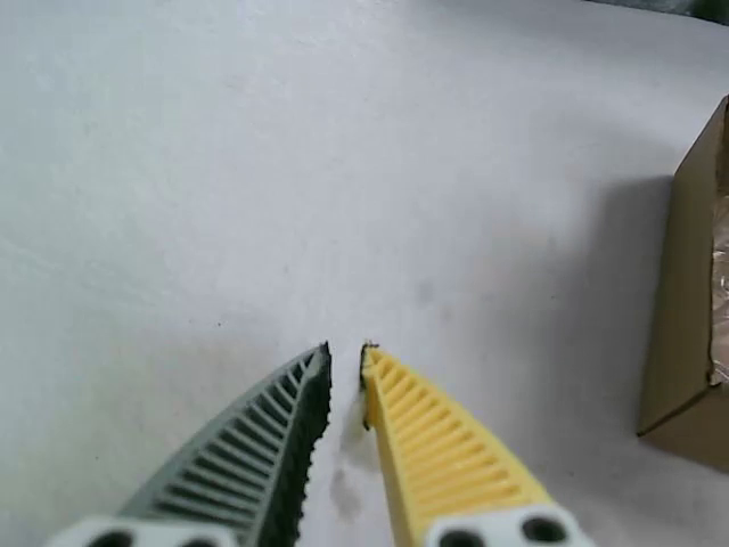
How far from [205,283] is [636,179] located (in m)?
0.217

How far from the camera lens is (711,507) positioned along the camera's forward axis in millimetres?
176

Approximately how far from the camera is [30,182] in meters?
0.268

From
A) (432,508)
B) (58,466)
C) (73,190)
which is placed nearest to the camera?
(432,508)

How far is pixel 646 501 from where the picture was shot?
17.7 centimetres

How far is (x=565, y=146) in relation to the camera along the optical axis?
274mm

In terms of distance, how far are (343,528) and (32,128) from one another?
0.273m

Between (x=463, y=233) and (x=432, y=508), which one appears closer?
(x=432, y=508)

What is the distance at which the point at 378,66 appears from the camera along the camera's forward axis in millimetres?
317

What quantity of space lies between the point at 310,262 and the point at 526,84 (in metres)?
0.173

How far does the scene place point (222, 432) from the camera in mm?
99

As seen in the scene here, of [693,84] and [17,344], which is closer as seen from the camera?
[17,344]

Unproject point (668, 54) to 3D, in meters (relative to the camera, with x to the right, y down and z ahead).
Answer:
(0.187, -0.137, 0.317)

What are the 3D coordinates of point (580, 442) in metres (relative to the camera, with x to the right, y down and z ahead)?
(0.079, 0.061, 0.189)

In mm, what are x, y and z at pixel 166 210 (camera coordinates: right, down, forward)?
(-99, -33, 256)

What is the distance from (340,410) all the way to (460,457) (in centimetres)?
10.6

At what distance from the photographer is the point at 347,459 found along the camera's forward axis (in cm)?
18.8

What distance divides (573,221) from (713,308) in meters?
0.088

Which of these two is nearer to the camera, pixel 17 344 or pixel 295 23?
pixel 17 344

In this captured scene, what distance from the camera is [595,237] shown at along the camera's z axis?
24.1cm

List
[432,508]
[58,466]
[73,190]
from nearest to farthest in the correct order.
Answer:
[432,508] → [58,466] → [73,190]

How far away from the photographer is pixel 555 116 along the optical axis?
0.287 m

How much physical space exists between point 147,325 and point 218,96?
5.97 inches
